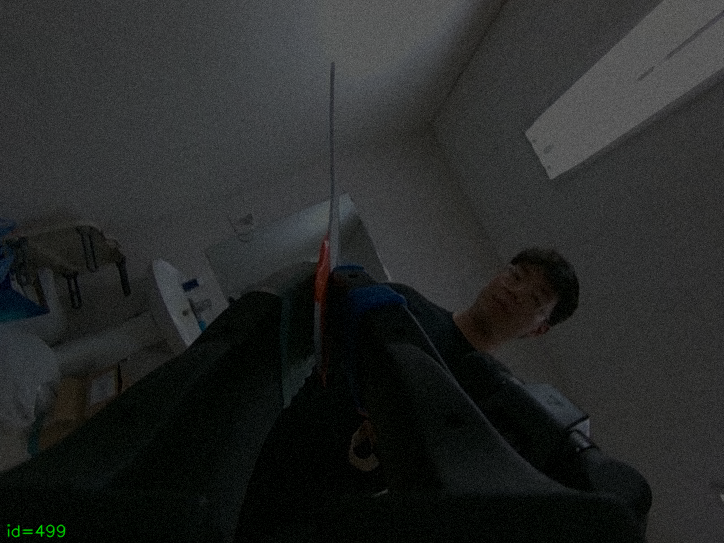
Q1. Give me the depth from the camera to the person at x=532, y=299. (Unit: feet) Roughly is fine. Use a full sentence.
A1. The distance between the camera and the person at x=532, y=299 comes out to 3 feet.

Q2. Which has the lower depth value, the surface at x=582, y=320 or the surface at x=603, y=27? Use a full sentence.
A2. Of the surface at x=603, y=27 and the surface at x=582, y=320, the one nearer the lens is the surface at x=603, y=27.

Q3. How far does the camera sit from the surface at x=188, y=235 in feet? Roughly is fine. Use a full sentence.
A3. From where the picture was taken, the surface at x=188, y=235 is about 7 feet away.

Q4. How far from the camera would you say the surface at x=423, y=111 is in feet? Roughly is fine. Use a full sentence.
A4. The distance from the camera to the surface at x=423, y=111 is 7 feet.

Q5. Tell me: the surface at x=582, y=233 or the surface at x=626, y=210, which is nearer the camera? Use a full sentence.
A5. In this photo, of the surface at x=582, y=233 and the surface at x=626, y=210, the one closer to the camera is the surface at x=626, y=210.

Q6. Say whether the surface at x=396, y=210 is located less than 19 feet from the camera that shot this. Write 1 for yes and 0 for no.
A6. 1

